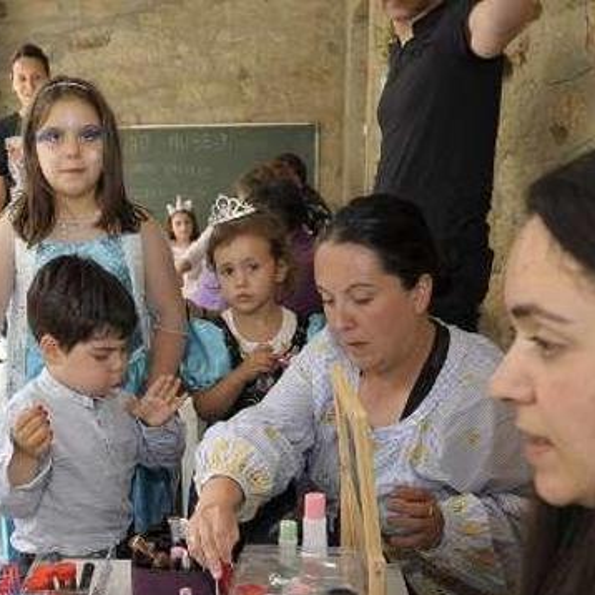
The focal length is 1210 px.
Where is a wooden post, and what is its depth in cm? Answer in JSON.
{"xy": [361, 532], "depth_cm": 168.4}
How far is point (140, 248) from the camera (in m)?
2.56
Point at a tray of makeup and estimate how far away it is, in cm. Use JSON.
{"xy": [298, 592], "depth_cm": 169.3}
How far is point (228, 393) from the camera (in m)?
2.70
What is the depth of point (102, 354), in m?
2.34
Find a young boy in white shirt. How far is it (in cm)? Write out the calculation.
Position in the image: (78, 419)
Opposite edges: (65, 552), (95, 263)
Apparent size = √((95 − 65)² + (552 − 263)²) = 291 px
True size ≈ 56.2 cm
Distance from the camera = focal length × true size ÷ apparent size = 1210 × 56.2 ÷ 291 = 233.7 cm
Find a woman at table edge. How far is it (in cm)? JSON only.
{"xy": [404, 414], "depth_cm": 210.5}
